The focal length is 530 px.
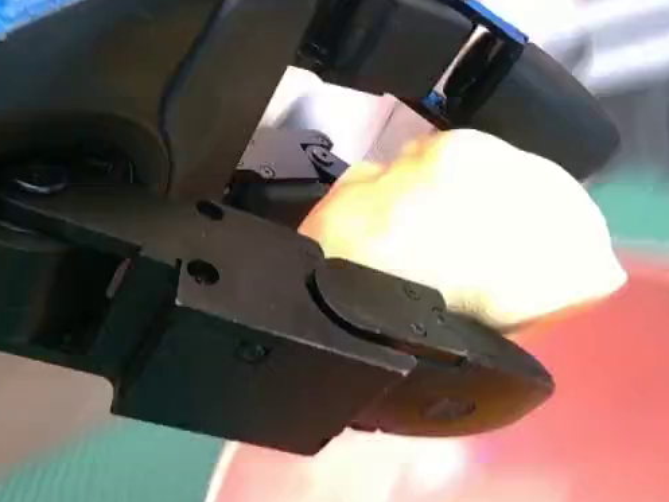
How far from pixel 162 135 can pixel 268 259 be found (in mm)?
22

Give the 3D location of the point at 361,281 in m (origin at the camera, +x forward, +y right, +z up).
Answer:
(0.079, 0.004, -0.005)

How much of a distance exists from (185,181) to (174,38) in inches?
0.87

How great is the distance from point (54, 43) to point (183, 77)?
16 mm

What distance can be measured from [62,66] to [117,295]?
26 mm

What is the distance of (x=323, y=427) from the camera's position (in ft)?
0.261

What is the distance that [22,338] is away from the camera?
0.063 m

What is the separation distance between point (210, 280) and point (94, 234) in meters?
0.015

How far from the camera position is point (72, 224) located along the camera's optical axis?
0.057 m

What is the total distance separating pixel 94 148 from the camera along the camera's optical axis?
2.46 inches

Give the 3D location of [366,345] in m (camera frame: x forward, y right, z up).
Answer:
(0.073, 0.004, -0.013)

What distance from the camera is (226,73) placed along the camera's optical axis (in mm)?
67

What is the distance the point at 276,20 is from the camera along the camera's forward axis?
0.217 feet

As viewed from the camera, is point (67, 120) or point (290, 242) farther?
point (290, 242)

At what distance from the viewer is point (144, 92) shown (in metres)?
0.060

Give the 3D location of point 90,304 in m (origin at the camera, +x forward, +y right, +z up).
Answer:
(0.066, -0.031, -0.007)

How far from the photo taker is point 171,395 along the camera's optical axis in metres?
0.069

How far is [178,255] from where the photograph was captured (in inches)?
2.48

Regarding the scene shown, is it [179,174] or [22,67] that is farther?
[179,174]
